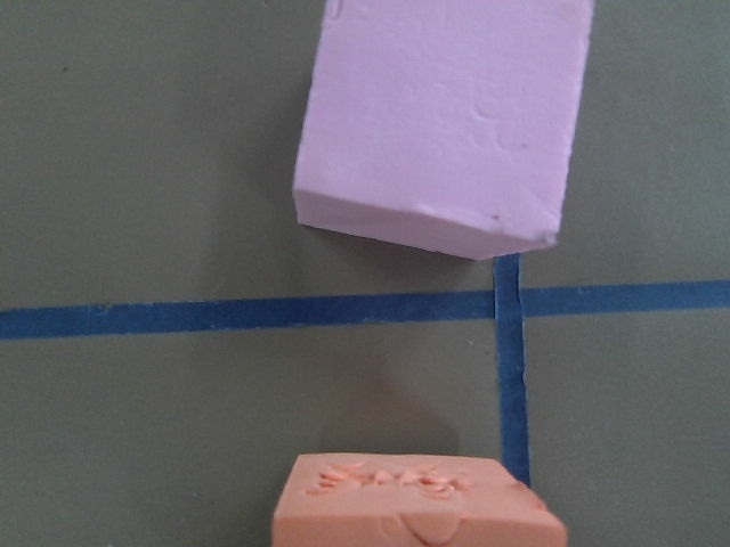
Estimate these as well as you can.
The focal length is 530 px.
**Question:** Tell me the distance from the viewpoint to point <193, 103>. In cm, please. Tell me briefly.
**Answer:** Point <193, 103> sits about 17.3 centimetres away.

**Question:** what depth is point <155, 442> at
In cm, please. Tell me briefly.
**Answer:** About 16.9 centimetres.

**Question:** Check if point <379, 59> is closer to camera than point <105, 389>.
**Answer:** Yes

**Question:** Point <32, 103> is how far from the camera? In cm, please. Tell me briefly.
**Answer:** Roughly 16.8 centimetres.

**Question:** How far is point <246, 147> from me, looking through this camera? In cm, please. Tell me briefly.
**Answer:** Somewhere near 17.4 centimetres.

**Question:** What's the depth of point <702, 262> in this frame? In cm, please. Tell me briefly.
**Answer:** About 18.9 centimetres.

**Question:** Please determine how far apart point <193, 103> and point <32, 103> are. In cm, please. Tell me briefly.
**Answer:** I'd say 5.0 centimetres.

